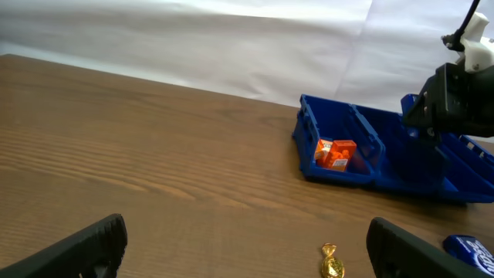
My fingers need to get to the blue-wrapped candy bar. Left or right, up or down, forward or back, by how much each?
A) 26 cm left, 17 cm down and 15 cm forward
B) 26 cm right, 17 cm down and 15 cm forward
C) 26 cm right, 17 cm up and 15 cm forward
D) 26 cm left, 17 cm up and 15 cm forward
B)
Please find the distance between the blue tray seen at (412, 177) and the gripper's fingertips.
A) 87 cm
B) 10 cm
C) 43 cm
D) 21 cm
C)
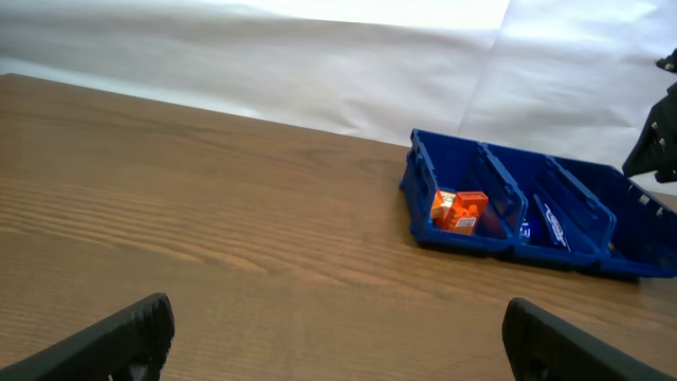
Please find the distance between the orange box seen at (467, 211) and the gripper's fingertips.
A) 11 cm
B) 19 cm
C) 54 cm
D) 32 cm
D)
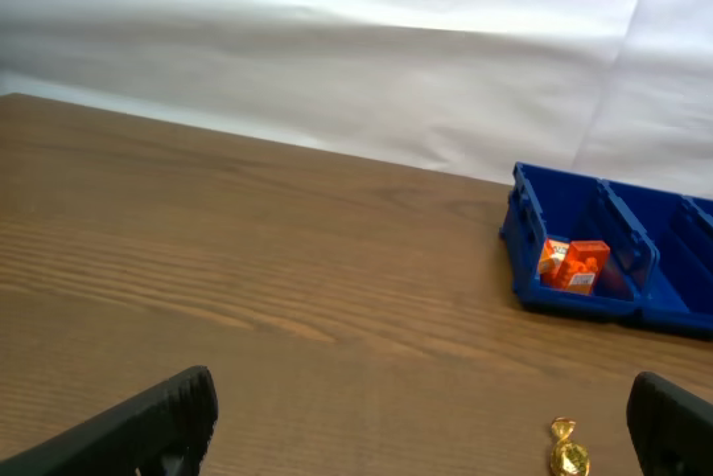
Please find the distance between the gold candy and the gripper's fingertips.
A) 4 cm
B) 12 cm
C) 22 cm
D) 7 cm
C)
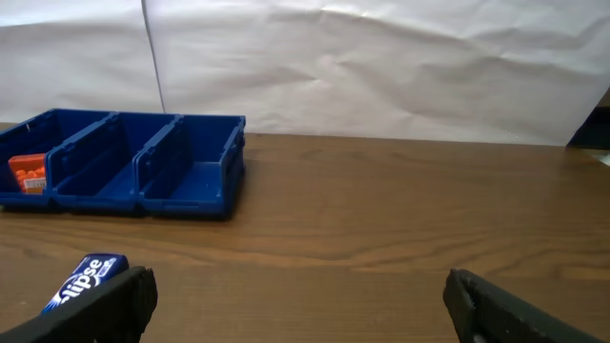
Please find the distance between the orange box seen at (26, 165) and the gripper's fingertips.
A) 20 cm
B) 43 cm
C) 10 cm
B)
